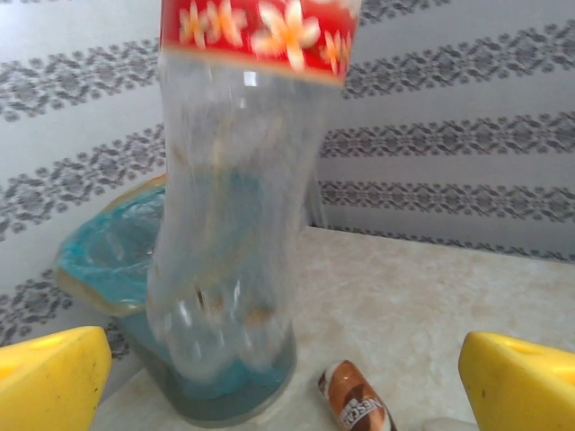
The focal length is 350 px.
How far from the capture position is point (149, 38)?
1.952 ft

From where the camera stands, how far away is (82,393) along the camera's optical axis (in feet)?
0.273

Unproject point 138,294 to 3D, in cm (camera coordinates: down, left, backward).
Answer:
(7.5, 13.9, -34.3)

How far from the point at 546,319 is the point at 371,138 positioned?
0.466 metres

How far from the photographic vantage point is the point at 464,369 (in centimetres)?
9.3

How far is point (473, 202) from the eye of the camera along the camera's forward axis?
0.715m

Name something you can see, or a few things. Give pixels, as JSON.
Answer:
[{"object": "held bottle", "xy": [234, 225]}]

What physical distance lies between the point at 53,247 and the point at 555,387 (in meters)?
0.588

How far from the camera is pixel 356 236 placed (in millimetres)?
841

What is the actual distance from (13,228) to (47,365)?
0.509 m

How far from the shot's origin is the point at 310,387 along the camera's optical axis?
0.503 metres

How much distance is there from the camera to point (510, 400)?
0.075 m

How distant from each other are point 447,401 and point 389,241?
394 mm

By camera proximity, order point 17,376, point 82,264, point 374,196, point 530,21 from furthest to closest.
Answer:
point 374,196
point 530,21
point 82,264
point 17,376

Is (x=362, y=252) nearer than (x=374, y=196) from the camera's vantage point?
Yes

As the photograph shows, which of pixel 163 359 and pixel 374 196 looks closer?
pixel 163 359

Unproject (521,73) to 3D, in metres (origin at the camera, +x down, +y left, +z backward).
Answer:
(-0.237, -0.391, -0.569)

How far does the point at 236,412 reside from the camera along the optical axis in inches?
18.68
